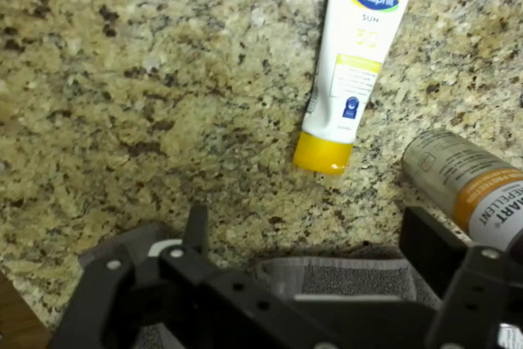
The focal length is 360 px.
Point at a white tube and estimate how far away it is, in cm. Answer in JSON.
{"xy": [362, 21], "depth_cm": 23.5}
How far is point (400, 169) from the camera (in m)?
0.31
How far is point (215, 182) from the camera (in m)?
0.31
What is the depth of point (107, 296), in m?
0.09
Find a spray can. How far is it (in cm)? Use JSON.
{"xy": [493, 200], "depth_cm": 20.7}
